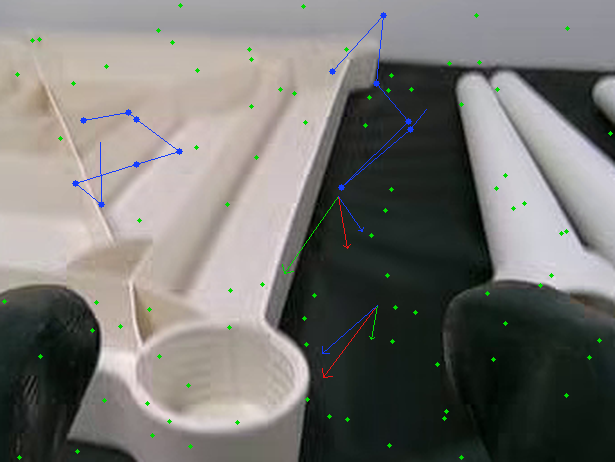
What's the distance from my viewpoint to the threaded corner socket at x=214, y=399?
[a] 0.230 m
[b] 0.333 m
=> [a]
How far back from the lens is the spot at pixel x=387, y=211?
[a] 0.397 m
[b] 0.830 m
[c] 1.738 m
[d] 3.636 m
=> [a]
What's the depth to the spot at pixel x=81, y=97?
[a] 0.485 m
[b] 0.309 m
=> [a]
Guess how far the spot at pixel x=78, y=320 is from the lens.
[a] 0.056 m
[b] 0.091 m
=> [b]
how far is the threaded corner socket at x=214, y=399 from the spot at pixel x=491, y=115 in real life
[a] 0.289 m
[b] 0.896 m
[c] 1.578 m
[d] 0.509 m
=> [a]
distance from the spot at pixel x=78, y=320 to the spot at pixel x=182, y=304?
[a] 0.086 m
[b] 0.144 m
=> [b]
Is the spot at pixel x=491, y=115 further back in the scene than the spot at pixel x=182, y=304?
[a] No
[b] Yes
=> [b]
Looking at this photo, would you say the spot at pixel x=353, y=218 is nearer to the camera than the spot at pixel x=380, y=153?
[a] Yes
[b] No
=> [a]
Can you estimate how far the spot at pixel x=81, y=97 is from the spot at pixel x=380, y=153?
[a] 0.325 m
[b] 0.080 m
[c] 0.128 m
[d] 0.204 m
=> [d]
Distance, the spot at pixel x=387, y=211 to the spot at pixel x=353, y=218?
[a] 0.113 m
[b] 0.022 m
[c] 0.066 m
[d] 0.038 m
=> [b]
